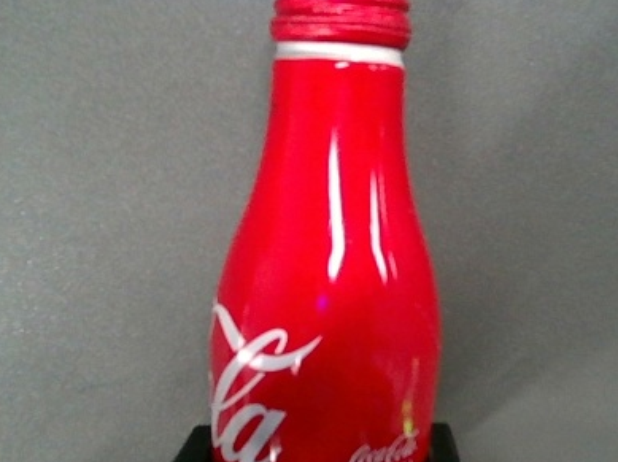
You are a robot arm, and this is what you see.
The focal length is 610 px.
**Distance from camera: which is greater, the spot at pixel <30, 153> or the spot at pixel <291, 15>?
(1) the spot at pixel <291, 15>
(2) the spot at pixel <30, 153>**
2

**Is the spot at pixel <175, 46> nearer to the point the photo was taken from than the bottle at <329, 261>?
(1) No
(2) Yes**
1

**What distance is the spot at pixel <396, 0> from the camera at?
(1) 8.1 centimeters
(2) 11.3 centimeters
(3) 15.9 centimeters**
2

